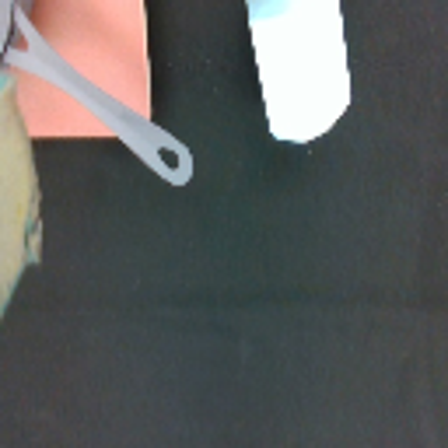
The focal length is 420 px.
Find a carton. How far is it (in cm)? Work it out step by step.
Pixel: (299, 71)
Opposite edges: (260, 74), (343, 62)
Size in pixels = √((343 − 260)² + (74 − 62)²) = 84 px
Real size ≈ 5.1 cm
Depth = focal length × real size ÷ size in pixels = 420 × 5.1 ÷ 84 = 25.5 cm
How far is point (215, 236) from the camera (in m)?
0.358
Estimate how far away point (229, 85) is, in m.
0.325
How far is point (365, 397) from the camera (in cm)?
39.9
